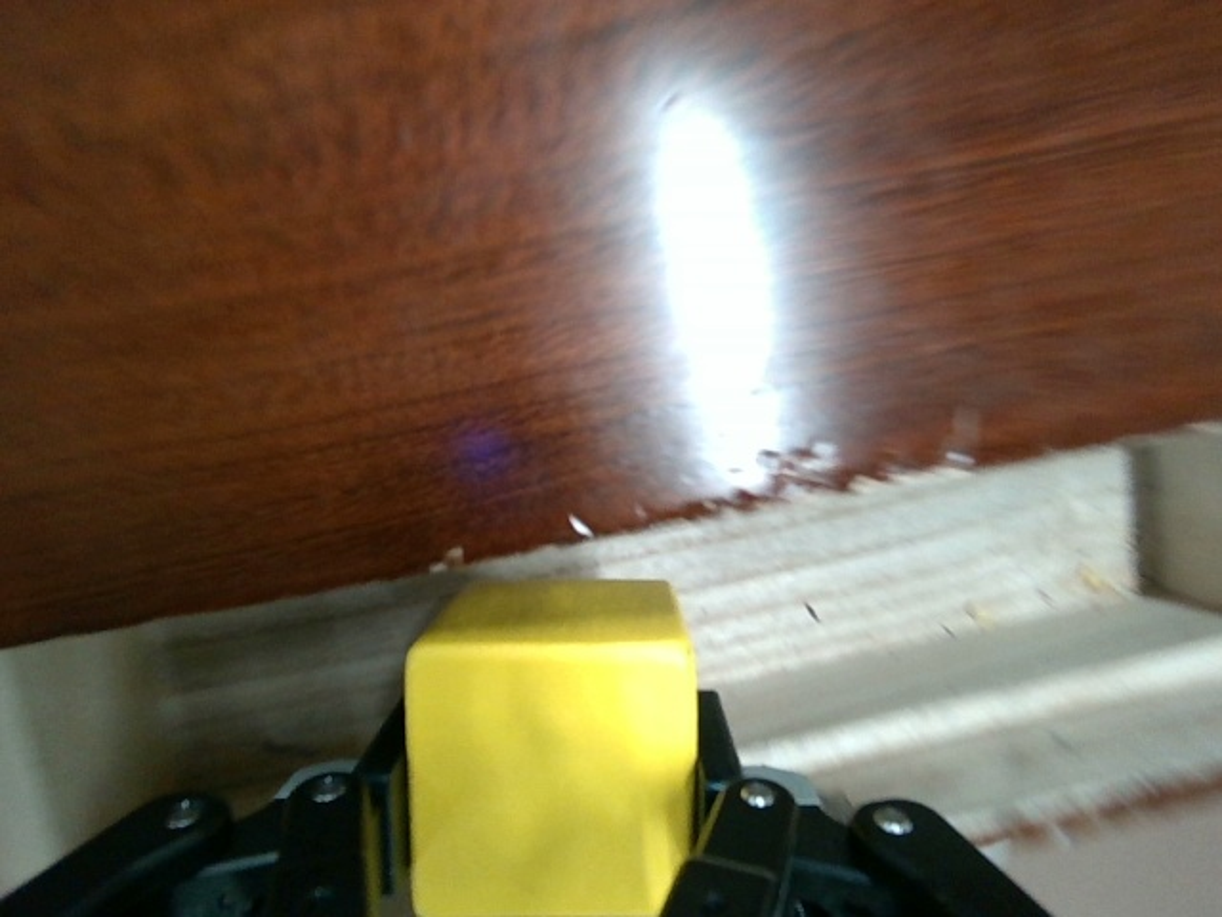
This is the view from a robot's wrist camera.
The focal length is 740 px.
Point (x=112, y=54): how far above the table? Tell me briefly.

Measured up from the table, point (x=112, y=54) is at 0.0 cm.

